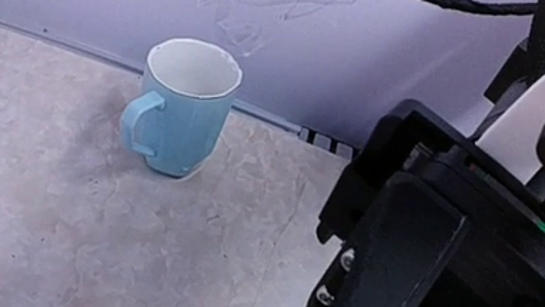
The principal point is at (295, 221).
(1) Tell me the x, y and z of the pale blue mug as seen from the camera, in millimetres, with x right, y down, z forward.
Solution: -103, -78, 406
